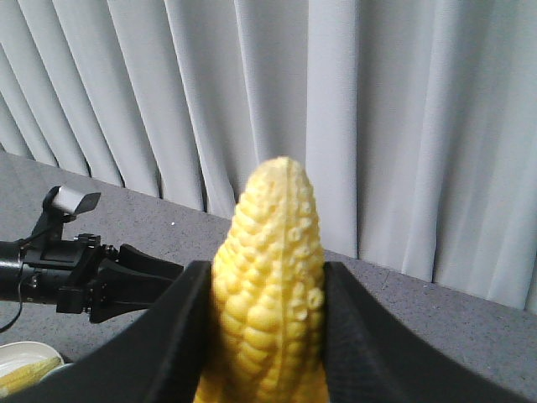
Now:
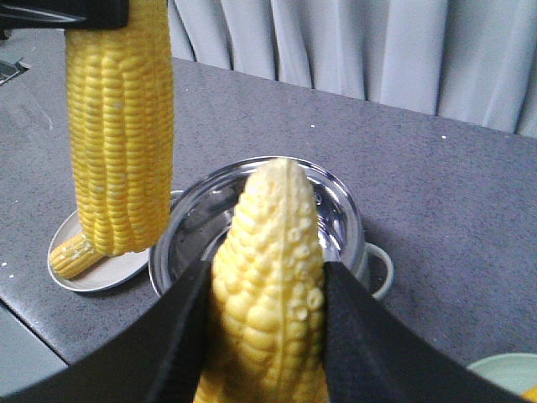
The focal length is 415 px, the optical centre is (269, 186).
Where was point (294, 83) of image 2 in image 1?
[221, 215]
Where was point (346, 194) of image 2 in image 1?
hidden
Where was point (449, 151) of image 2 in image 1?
hidden
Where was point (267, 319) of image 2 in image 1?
moved
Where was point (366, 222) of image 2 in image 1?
hidden
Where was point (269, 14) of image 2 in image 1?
[197, 152]
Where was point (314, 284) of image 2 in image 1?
moved
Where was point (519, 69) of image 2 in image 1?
[429, 222]
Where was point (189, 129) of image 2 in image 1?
hidden
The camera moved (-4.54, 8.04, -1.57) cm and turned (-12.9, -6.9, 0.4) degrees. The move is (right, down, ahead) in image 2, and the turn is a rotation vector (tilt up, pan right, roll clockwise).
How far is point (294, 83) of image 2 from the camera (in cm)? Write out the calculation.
Match in image 1: (221, 215)
Lens distortion: small
With the camera's turn undone = (221, 215) rotated by (12.9, 6.9, -0.4) degrees = (271, 121)
Parallax in y = 121 − 83 = 38 px
Pixels from centre = 121 − 186 = -65 px
Depth = (focal length × move down − pixels from centre × move ahead) / parallax = (415 × 8.04 − (-65) × (-1.57)) / 38 = (3336.6 − 102.05) / 38 = 3234.55 / 38 = 85.1 cm
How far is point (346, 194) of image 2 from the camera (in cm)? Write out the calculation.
Match in image 1: hidden, so can't triangulate
Depth by eye ≈ 45.6 cm
